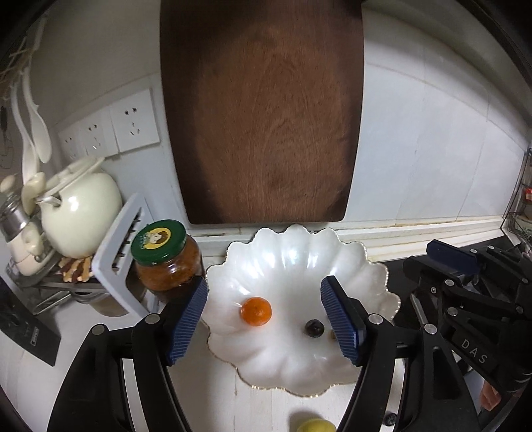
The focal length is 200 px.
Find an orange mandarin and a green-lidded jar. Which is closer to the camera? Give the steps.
Orange mandarin: pixel (256, 311), depth ≈ 27.3 cm
Green-lidded jar: pixel (165, 259), depth ≈ 22.5 cm
Depths: 22.5 < 27.3
Closer: green-lidded jar
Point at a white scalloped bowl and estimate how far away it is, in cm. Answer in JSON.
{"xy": [299, 253], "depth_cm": 37.4}
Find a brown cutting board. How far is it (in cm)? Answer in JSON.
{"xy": [263, 116], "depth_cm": 23.6}
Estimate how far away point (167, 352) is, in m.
0.063
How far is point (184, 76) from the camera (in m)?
0.196
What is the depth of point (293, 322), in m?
0.288
